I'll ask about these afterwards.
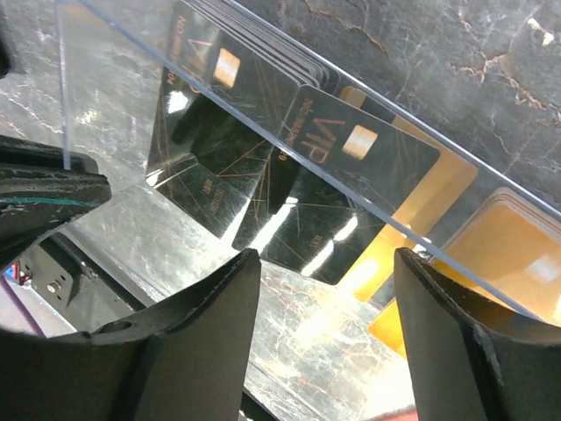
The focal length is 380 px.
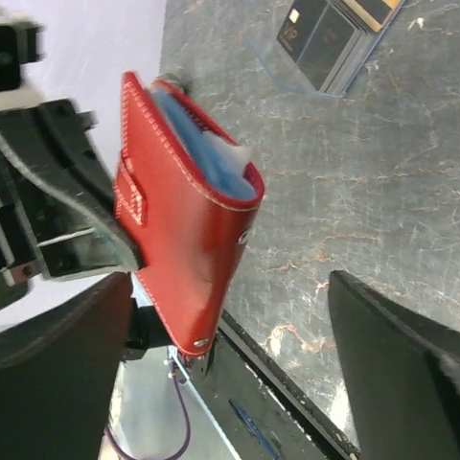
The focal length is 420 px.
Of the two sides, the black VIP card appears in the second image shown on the right.
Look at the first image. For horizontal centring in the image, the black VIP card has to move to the left.
